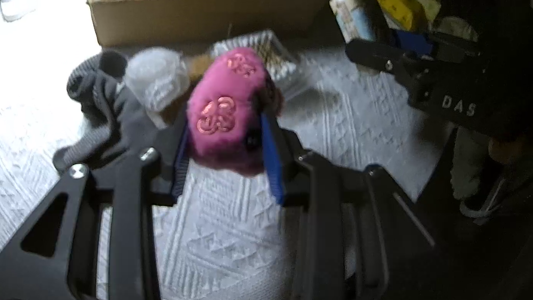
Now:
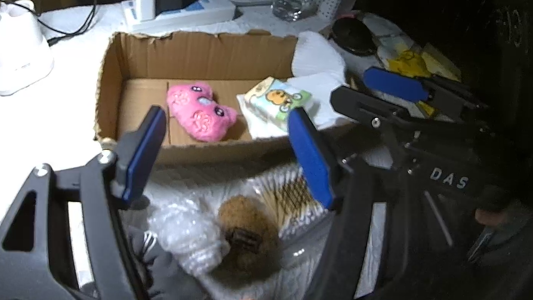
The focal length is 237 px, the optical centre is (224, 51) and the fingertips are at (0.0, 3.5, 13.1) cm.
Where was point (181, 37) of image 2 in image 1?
out of view
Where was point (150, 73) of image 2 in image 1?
out of view
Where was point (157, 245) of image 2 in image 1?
[127, 88]
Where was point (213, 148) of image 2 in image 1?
[182, 2]
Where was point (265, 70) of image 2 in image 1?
out of view
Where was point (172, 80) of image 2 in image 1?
out of view
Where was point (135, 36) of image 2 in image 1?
out of view
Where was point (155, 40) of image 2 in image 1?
out of view
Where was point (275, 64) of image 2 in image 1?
out of view
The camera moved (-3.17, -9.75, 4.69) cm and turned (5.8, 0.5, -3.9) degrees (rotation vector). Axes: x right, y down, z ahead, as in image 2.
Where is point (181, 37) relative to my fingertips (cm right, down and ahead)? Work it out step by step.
Match in image 1: out of view, so can't triangulate
Estimated depth ≈ 25.3 cm
Right of the camera = (x − centre x) × depth ÷ focal length = (181 − 224) × 25.3 ÷ 237 = -4.6 cm
Down from the camera = (y − centre y) × depth ÷ focal length = (37 − 51) × 25.3 ÷ 237 = -1.5 cm
From the fingertips = (right, down, depth) − fingertips = (-4.6, -1.5, 25.3) − (0.0, 3.5, 13.1) = (-4.6, -5.0, 12.2) cm
If I closed now, would that point be between the fingertips? no
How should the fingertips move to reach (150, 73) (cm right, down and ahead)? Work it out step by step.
Match in image 1: out of view, so can't triangulate
Estimated depth ≈ 27.0 cm
Right of the camera ≈ -8.8 cm
Down from the camera ≈ 2.6 cm
From the fingertips = (right, down, depth) − fingertips = (-8.8, 2.6, 27.0) − (0.0, 3.5, 13.1) = (-8.8, -0.9, 13.9) cm
If I closed now, would that point be between the fingertips? no
